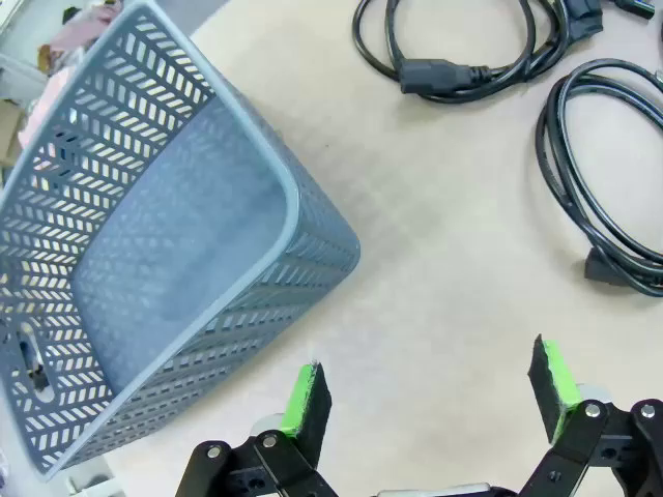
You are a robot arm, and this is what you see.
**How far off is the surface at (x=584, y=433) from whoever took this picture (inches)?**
3 inches

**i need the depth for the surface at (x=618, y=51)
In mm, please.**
197 millimeters

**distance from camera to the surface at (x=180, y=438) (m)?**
0.29 meters

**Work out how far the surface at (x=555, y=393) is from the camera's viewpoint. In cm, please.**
9 centimeters

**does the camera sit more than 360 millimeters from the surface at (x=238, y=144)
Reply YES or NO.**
NO

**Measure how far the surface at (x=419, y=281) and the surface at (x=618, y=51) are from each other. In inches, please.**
10 inches

